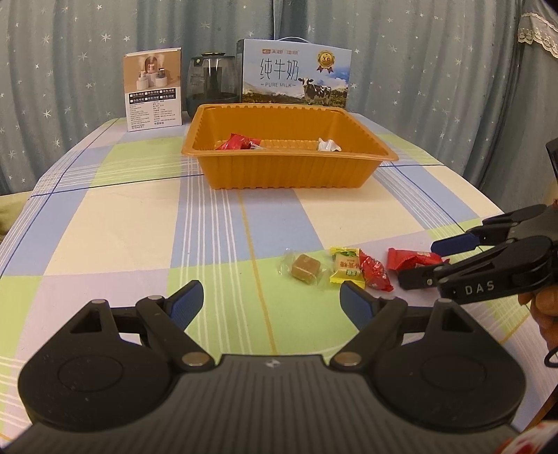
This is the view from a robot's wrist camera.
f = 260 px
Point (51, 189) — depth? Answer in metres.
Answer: approximately 0.309 m
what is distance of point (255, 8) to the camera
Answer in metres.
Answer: approximately 0.538 m
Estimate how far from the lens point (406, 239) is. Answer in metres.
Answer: approximately 0.275 m
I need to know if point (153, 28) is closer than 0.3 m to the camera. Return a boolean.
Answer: false
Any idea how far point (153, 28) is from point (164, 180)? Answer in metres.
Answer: approximately 0.583 m
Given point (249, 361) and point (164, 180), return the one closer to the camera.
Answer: point (249, 361)
